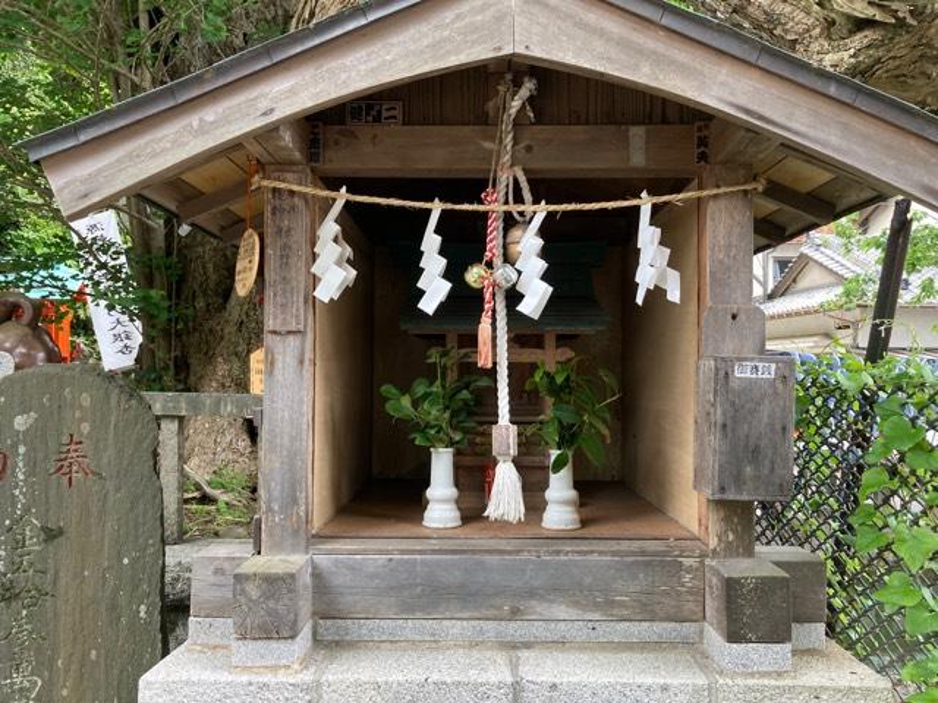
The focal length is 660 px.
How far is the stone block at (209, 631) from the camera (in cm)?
304.1
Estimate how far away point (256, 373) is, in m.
3.303
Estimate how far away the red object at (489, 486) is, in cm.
393.2
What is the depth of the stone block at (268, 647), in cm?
267.6
